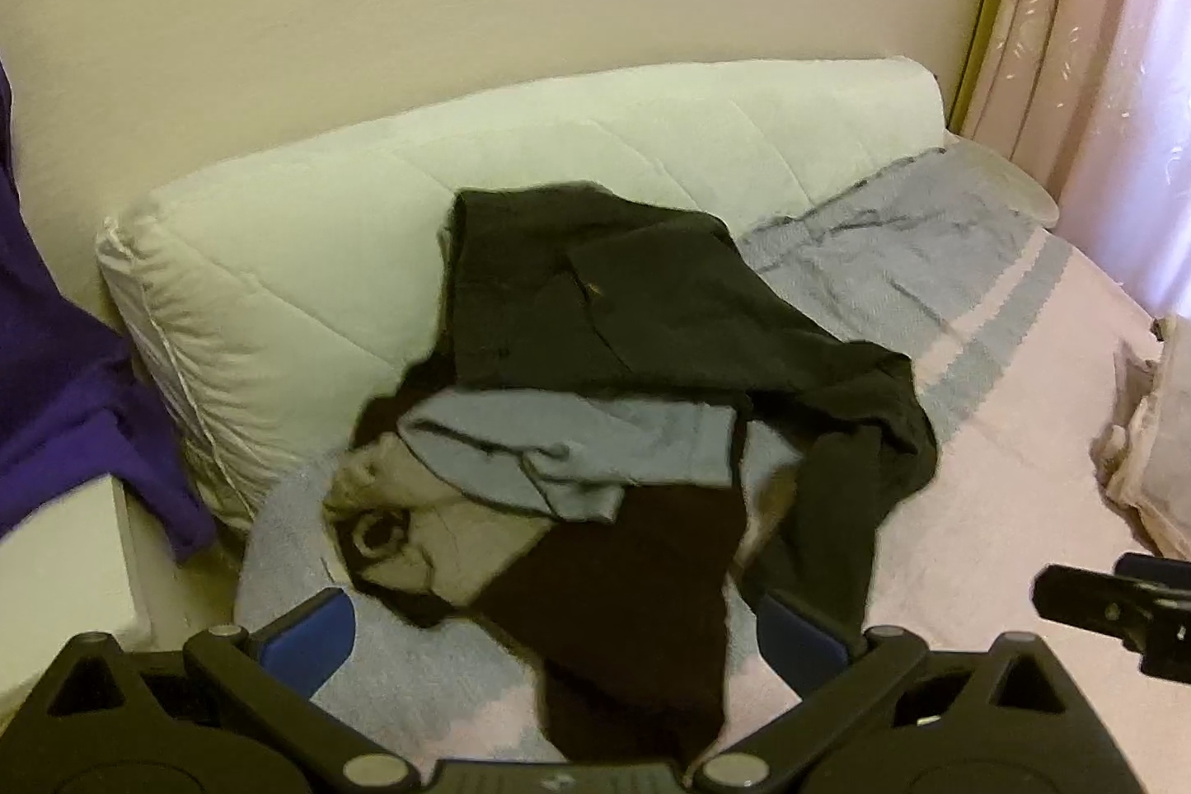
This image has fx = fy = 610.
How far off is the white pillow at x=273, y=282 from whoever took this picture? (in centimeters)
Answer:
45.7
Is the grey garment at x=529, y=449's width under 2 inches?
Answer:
nope
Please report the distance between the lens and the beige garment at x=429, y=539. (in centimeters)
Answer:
46.0
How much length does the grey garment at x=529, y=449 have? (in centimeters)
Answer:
27.0
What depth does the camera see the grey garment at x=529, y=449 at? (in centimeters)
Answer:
48.0
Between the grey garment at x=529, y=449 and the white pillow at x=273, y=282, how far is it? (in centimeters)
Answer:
26.4
